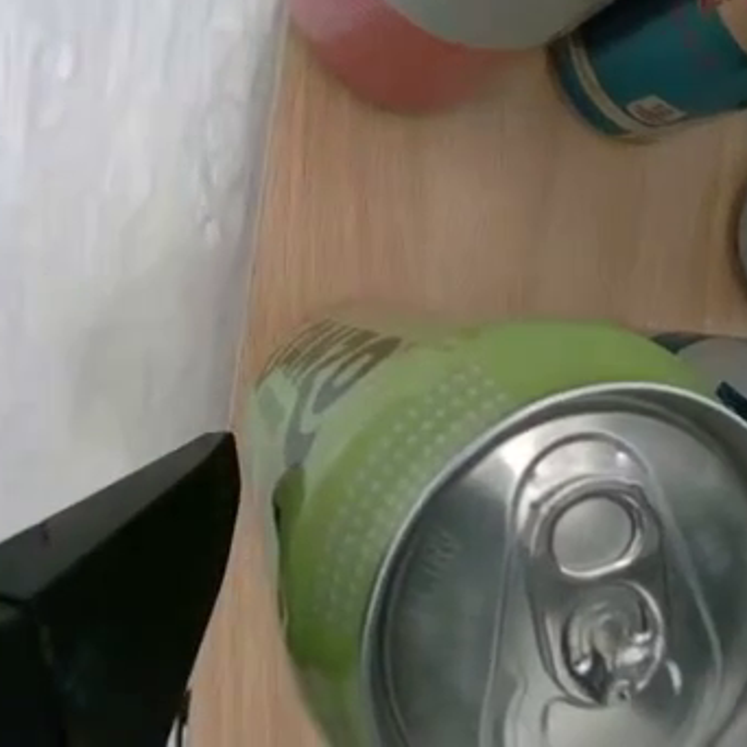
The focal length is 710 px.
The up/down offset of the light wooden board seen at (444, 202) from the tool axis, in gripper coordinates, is 0.026 meters up.
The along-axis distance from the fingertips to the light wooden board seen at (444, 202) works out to 0.102 meters.
